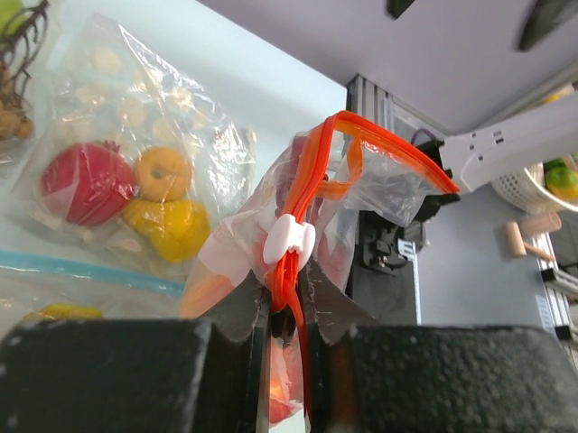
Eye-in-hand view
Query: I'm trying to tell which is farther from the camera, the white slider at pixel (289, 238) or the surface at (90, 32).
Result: The surface at (90, 32)
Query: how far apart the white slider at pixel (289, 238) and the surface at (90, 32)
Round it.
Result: 36 cm
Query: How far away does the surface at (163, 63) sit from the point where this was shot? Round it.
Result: 38 cm
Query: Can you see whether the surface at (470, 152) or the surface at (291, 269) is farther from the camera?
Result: The surface at (470, 152)
